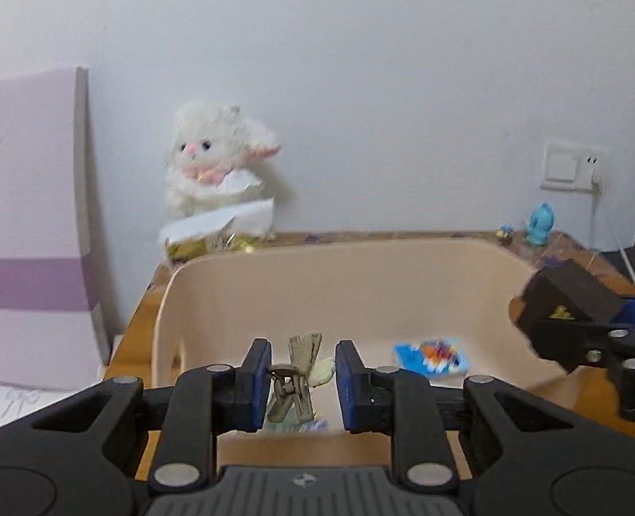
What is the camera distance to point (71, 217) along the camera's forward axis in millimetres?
576

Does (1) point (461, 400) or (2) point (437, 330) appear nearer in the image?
(1) point (461, 400)

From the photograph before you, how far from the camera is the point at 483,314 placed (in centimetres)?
40.5

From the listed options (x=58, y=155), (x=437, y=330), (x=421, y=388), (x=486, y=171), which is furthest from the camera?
(x=486, y=171)

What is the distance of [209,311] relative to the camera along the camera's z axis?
14.26 inches

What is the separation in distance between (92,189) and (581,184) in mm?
902

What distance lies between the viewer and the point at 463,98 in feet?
2.120

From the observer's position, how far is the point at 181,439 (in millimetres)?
71

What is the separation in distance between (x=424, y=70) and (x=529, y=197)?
0.311 m

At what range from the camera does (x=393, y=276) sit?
1.301 feet

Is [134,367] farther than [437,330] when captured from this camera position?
No

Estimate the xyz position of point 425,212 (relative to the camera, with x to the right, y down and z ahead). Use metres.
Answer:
(0.186, -0.078, 0.725)

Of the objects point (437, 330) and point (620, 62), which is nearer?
point (437, 330)

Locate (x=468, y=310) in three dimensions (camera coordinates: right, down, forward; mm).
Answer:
(152, 53, 415)

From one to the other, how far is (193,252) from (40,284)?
0.325m

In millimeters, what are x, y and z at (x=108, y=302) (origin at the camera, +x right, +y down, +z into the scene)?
(-380, 84, 721)

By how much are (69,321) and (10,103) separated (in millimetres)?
371

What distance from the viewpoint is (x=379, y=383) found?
0.346 ft

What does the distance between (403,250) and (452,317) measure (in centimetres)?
9.6

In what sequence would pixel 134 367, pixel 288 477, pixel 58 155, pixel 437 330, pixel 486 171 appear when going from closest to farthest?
pixel 288 477 < pixel 134 367 < pixel 437 330 < pixel 58 155 < pixel 486 171

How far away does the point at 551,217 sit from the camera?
2.211ft

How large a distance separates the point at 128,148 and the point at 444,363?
55.7 cm

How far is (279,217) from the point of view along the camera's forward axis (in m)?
0.705
